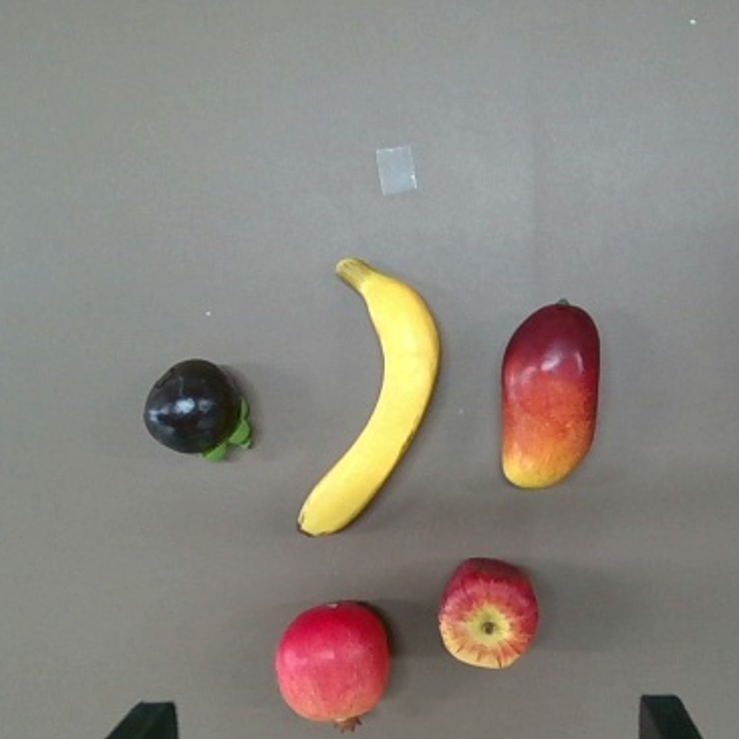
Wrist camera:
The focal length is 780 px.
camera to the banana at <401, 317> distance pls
Roughly 51.2 cm.
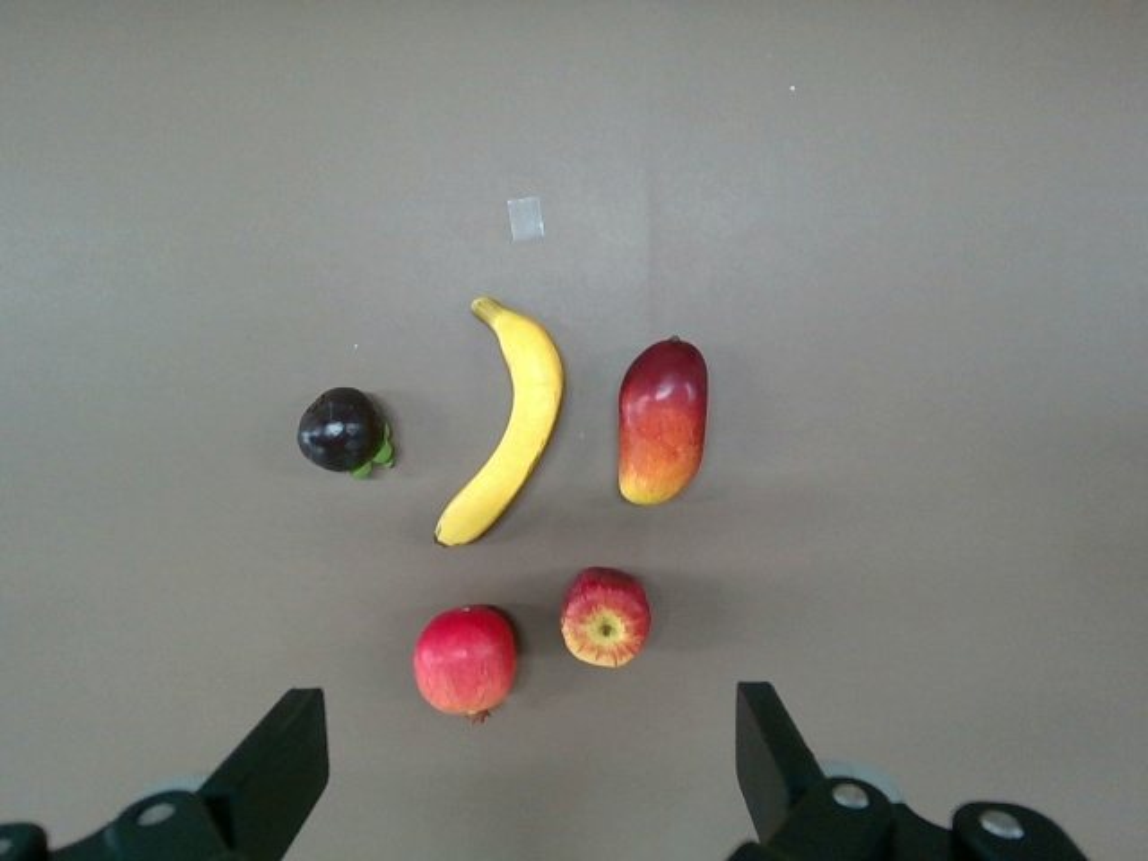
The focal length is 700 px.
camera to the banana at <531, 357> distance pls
Roughly 50.7 cm.
